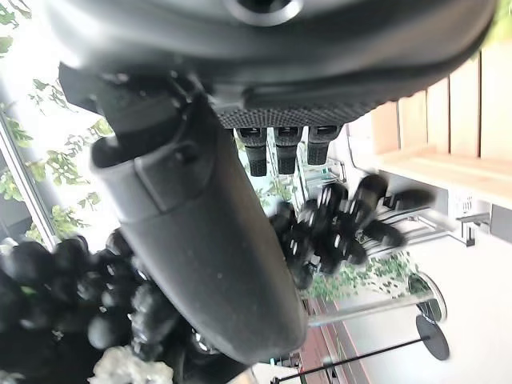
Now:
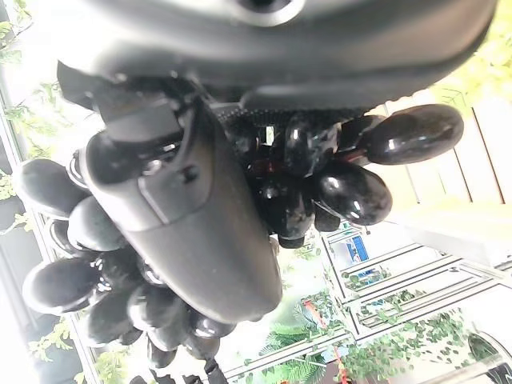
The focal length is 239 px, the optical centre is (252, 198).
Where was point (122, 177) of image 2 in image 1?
moved
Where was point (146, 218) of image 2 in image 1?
moved
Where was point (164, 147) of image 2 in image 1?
moved
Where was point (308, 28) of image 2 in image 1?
on the gripper
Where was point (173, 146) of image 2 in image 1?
moved
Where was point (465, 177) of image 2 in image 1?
[451, 127]
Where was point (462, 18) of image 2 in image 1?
on the gripper
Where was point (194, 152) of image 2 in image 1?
moved
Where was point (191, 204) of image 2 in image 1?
moved
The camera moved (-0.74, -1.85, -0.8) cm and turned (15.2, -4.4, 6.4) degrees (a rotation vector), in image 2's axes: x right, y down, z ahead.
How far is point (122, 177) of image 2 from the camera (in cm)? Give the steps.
Same point in image 1: it moved, so can't triangulate
Estimated depth ≈ 5.3 cm
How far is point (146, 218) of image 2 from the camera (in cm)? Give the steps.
Same point in image 1: it moved, so can't triangulate
Estimated depth ≈ 5.6 cm
